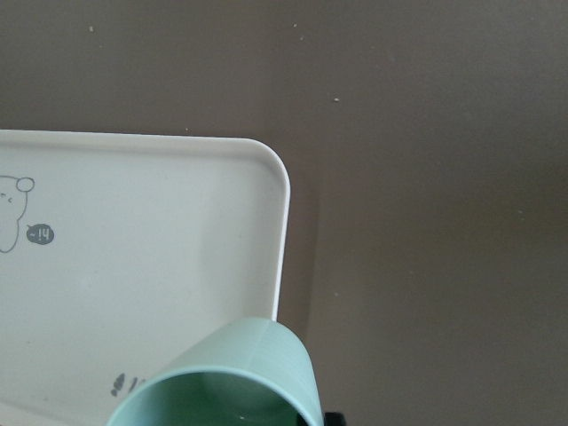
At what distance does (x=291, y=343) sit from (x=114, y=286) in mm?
147

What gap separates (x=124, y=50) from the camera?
0.32 m

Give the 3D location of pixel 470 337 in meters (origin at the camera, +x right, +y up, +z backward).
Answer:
(0.102, -0.069, -0.224)

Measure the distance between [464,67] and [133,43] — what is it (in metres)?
0.24

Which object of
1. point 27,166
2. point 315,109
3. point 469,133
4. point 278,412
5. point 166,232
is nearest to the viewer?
point 278,412

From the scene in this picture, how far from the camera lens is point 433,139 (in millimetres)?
241

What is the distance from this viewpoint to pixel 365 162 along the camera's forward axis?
0.25 meters

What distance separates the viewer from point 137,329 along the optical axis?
28.6 cm

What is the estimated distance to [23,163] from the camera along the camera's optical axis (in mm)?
334

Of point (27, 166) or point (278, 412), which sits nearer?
point (278, 412)

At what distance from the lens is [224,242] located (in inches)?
10.74

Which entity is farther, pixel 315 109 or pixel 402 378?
pixel 315 109

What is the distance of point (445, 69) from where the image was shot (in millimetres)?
244

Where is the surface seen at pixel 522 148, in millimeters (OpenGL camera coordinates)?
(131, 35, -227)

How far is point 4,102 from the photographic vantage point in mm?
349

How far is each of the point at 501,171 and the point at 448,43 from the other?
83 millimetres

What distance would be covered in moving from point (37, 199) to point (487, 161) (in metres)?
0.33

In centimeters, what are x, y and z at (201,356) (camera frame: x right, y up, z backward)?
(-3.3, -5.8, -16.4)

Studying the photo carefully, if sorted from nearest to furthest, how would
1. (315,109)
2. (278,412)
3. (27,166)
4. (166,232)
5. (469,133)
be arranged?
(278,412)
(469,133)
(315,109)
(166,232)
(27,166)

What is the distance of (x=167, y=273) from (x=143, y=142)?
0.10m

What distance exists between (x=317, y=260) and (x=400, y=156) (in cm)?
8.1

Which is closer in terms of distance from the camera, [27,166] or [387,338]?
[387,338]

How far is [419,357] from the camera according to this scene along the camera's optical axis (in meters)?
0.23
